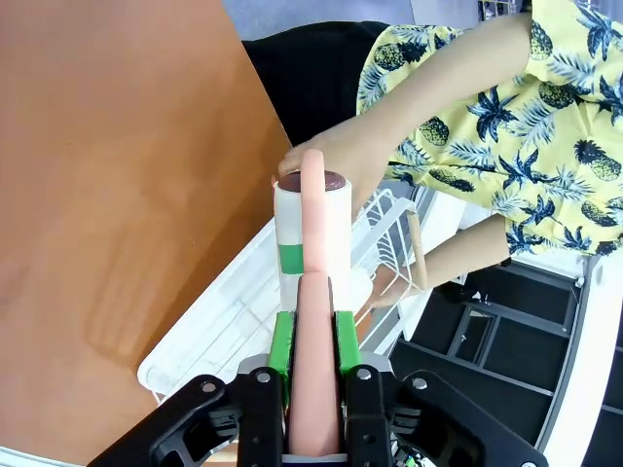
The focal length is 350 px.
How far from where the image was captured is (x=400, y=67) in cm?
52.4

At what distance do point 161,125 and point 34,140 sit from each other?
148mm

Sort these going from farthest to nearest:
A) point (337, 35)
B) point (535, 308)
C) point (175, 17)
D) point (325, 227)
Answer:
1. point (535, 308)
2. point (337, 35)
3. point (175, 17)
4. point (325, 227)

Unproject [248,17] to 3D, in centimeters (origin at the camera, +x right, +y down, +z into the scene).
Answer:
(-27.4, -97.6, 132.5)

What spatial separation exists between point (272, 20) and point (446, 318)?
473.1cm

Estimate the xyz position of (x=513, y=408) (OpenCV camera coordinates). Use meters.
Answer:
(2.838, 2.375, 3.984)

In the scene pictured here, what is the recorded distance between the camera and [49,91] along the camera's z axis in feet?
0.791

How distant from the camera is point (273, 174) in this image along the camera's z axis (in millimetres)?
544

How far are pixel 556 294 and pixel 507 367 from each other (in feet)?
4.889

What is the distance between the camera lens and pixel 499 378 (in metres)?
4.265

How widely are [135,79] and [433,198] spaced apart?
1.242m

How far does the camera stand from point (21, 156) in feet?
0.778

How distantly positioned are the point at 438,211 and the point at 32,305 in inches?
56.05

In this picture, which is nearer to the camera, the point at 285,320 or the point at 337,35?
the point at 285,320

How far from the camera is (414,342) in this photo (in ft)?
16.076

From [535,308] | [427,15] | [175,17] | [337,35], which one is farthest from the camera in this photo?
[535,308]

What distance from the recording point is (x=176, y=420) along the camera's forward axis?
82 millimetres

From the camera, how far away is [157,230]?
394 millimetres

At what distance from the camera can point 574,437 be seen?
3.157 meters

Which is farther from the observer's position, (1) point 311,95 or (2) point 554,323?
(2) point 554,323

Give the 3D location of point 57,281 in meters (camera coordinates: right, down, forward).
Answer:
(-0.261, 0.044, 0.297)

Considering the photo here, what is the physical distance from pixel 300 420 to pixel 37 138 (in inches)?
12.84

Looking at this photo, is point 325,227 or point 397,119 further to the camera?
point 397,119
